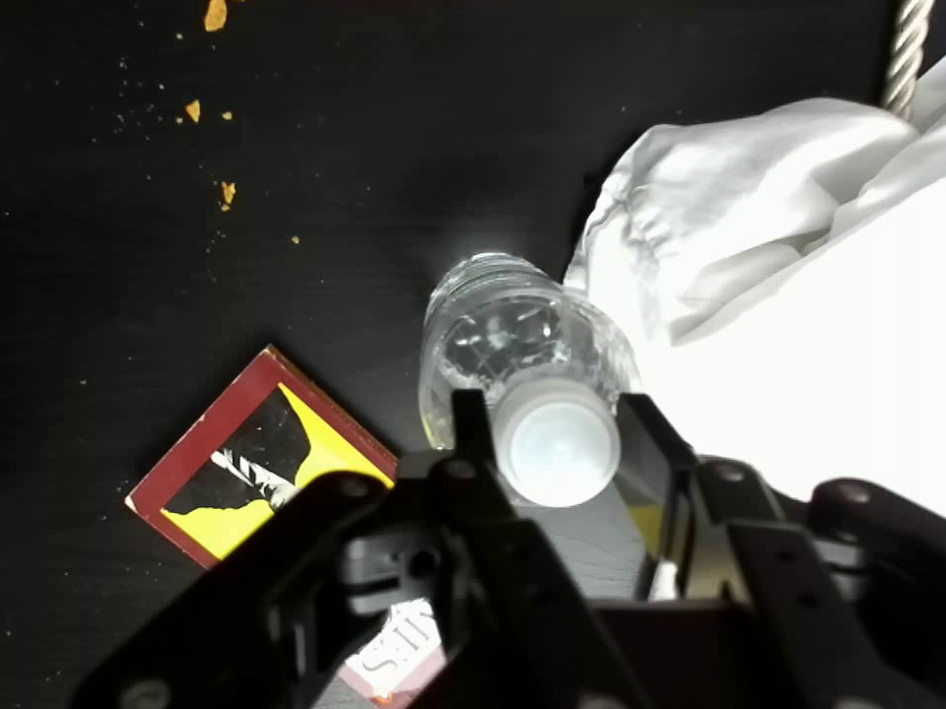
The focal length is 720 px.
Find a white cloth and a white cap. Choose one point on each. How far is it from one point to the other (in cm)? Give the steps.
White cloth: at (807, 259), depth ≈ 29.3 cm
White cap: at (557, 439), depth ≈ 16.5 cm
Gap across the image ≈ 13.9 cm
Depth gap = 29.3 - 16.5 = 12.8 cm
Straight-line distance = sqrt(gap across the image^2 + depth gap^2) = sqrt(13.9^2 + 12.8^2) = 18.9 cm
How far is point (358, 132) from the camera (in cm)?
33.3
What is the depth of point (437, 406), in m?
0.205
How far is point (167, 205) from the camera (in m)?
0.342
